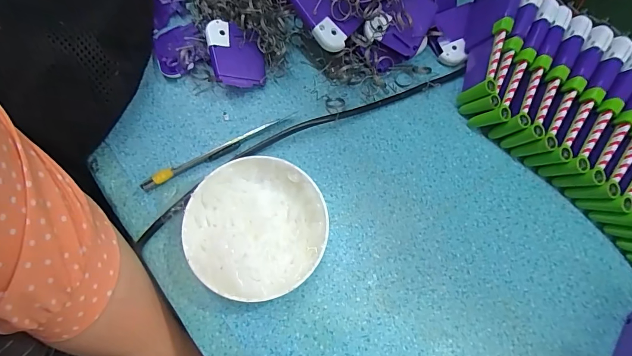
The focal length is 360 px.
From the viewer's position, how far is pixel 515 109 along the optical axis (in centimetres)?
28.9

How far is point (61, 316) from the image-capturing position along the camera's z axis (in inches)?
9.19

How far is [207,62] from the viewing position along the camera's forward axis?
0.350m

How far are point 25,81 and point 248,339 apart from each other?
0.839ft

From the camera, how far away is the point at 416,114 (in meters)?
0.329

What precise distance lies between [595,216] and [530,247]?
2.23 inches

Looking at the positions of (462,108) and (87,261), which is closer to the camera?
(87,261)

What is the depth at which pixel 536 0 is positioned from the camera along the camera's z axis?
0.296 metres

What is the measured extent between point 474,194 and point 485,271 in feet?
0.201

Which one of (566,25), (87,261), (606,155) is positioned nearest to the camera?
(87,261)

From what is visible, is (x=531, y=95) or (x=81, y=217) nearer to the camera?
(x=81, y=217)

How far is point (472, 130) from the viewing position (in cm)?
31.8

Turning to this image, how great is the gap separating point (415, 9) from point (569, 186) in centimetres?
19.6

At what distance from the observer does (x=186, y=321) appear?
0.275 m

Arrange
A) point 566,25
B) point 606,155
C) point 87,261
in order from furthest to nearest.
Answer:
point 566,25
point 606,155
point 87,261

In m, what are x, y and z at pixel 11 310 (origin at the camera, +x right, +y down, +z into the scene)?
(-0.172, 0.075, 0.204)

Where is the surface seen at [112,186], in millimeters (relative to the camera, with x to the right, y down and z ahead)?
(-177, 7, 314)

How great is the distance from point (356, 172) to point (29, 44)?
0.267 metres

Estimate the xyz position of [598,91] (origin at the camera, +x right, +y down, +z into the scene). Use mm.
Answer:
(217, -67, 278)

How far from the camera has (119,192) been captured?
1.019 ft

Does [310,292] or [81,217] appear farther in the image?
[310,292]

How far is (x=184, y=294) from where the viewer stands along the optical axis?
0.280m

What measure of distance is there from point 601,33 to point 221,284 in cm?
35.2
